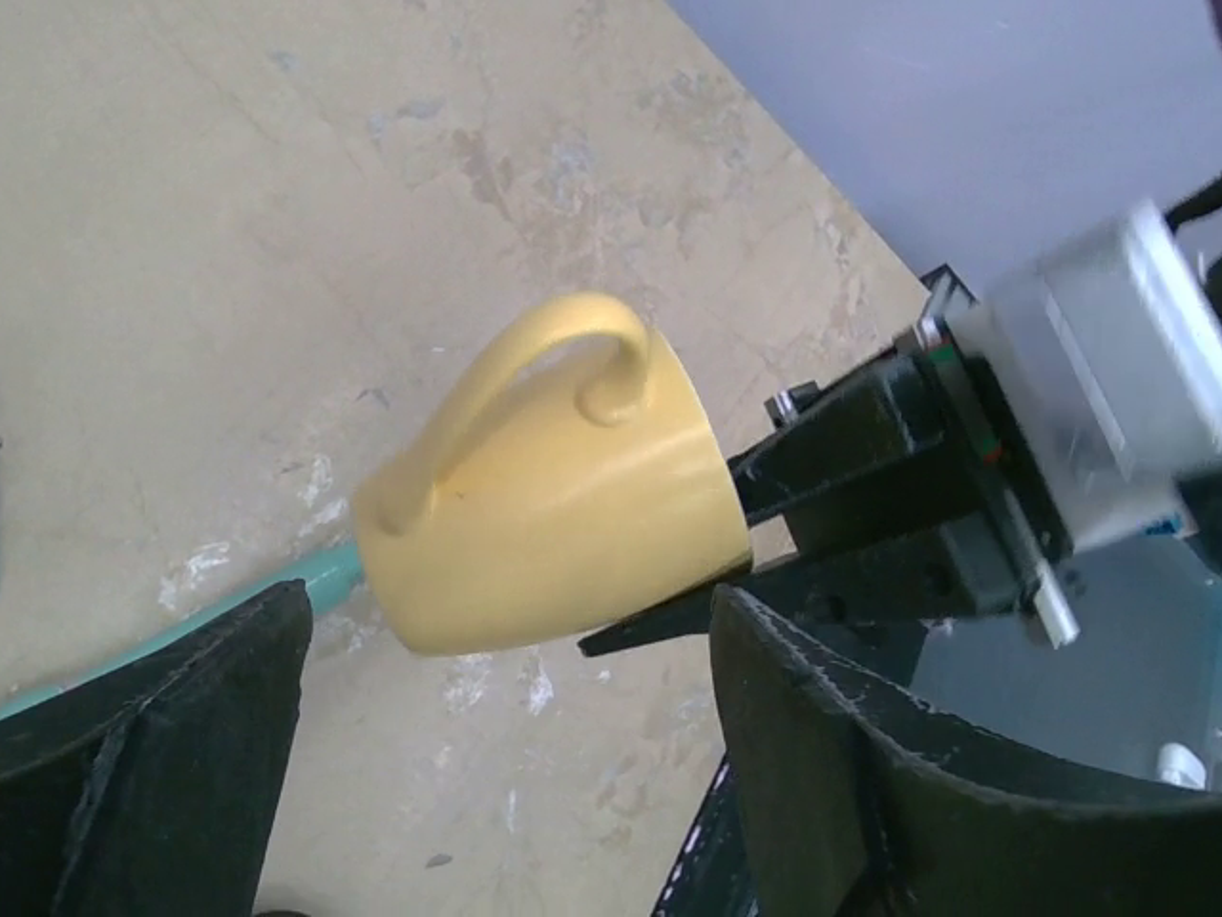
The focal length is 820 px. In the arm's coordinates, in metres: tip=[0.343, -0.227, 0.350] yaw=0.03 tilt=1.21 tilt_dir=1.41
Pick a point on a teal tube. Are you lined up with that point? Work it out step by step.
Teal tube: at (329, 572)
Going straight down, the gripper lands at: (255, 689)
Error right in the image: about 0.027 m
Error up in the image: about 0.060 m
Image right, in the arm's axes = (cos(yaw), sin(yaw)) = (cos(0.03), sin(0.03)) = (1.000, 0.030)
Image up, in the arm's axes = (-sin(yaw), cos(yaw)) = (-0.030, 1.000)
Move = error right * image right + error up * image up = 0.027 * (1.000, 0.030) + 0.060 * (-0.030, 1.000) = (0.025, 0.061) m
New position = tip + move = (0.343, -0.227) + (0.025, 0.061) = (0.368, -0.166) m
Distance to move = sqrt(0.025^2 + 0.061^2) = 0.066 m
Lined up (within 0.02 m)? 0.066 >= 0.02, so no
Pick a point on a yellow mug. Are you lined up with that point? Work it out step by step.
Yellow mug: at (554, 511)
Going straight down, the gripper lands at: (255, 689)
Error right in the image: about 0.032 m
Error up in the image: about 0.032 m
Image right, in the arm's axes = (cos(yaw), sin(yaw)) = (cos(0.03), sin(0.03)) = (1.000, 0.030)
Image up, in the arm's axes = (-sin(yaw), cos(yaw)) = (-0.030, 1.000)
Move = error right * image right + error up * image up = 0.032 * (1.000, 0.030) + 0.032 * (-0.030, 1.000) = (0.031, 0.033) m
New position = tip + move = (0.343, -0.227) + (0.031, 0.033) = (0.374, -0.194) m
Distance to move = sqrt(0.031^2 + 0.033^2) = 0.045 m
Lined up (within 0.02 m)? 0.045 >= 0.02, so no
